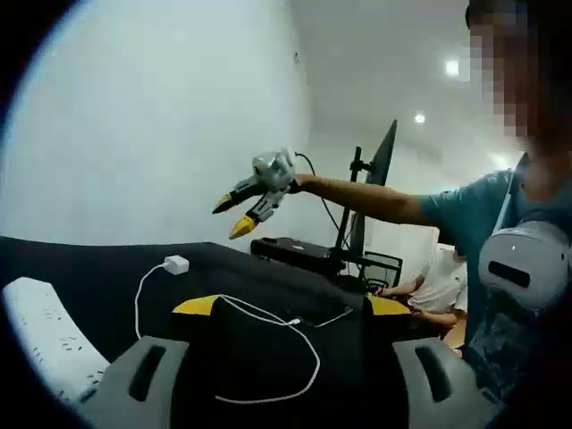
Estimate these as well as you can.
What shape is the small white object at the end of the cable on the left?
Small and box-like

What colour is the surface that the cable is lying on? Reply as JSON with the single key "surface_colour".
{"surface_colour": "black"}

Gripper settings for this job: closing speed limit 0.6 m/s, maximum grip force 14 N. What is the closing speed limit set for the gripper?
The closing speed limit is 0.6 m/s.

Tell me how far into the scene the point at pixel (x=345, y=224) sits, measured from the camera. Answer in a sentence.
In this image, the depth of the point at pixel (x=345, y=224) is roughly 1.028 meters.

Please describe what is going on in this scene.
A person in a teal shirt is reaching out with a hand-held gripper that has yellow tips, above a dark table with a white cable and a small white block on it. Another person in a light shirt sits in the background near a large screen. The gripper carrying the camera shows at the bottom of the view.

